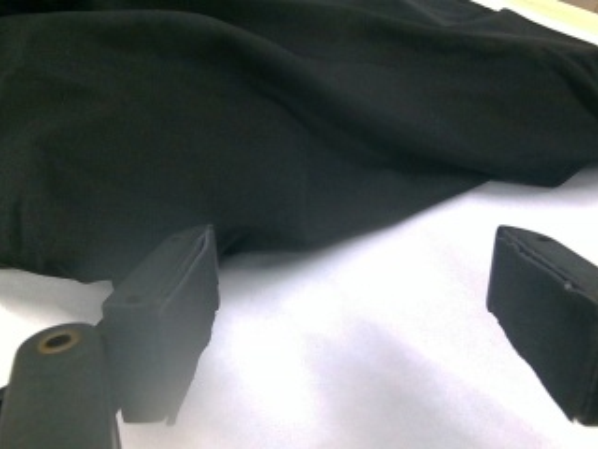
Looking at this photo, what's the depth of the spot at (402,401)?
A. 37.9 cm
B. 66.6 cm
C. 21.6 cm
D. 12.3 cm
D
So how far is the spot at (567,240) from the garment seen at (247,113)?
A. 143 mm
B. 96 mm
A
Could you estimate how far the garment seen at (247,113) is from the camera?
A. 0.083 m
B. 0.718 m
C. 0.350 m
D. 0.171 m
D
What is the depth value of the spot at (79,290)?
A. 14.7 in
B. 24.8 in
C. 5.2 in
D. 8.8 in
C
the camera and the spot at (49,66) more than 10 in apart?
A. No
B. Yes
A
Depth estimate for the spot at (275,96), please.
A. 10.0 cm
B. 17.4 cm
B
